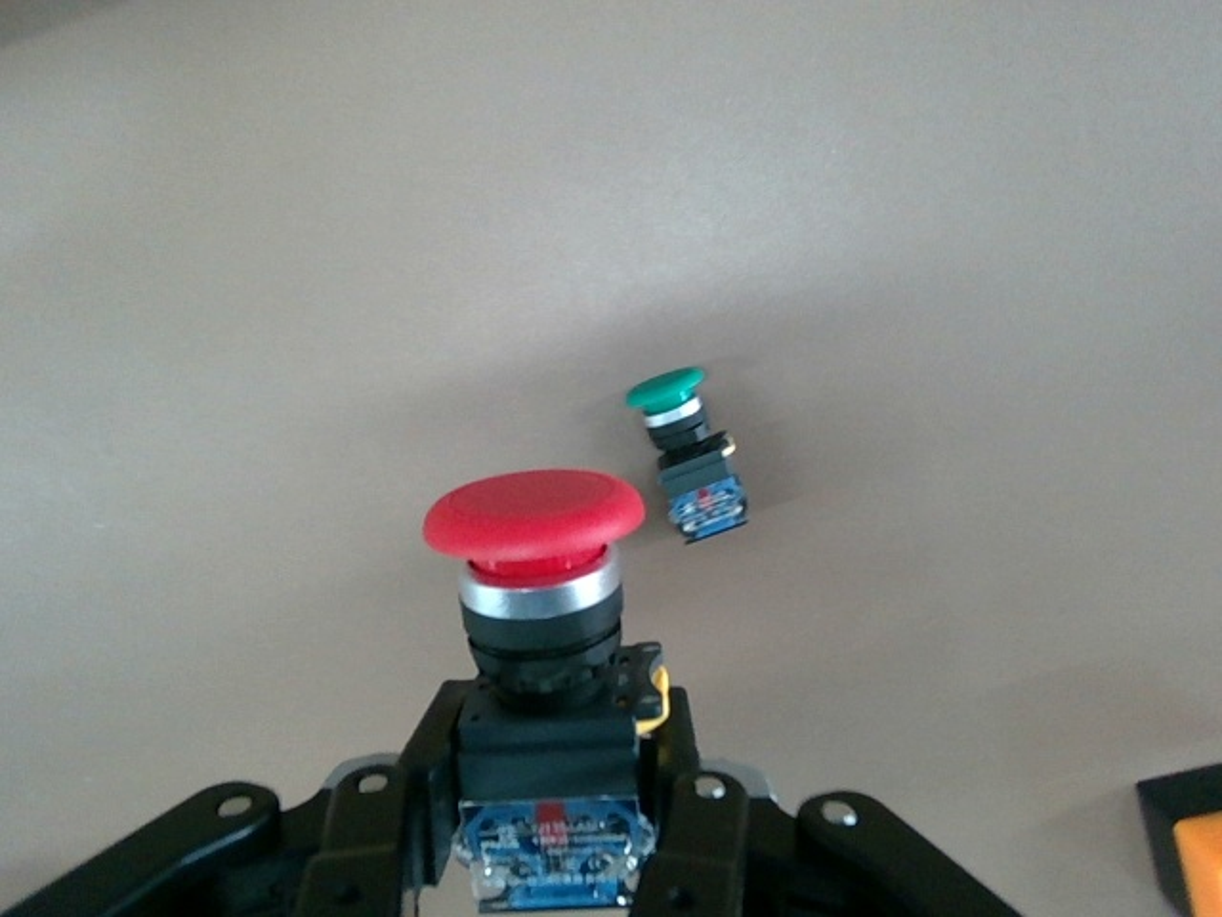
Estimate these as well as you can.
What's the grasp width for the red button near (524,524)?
3.6 cm.
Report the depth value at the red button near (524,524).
12.3 cm.
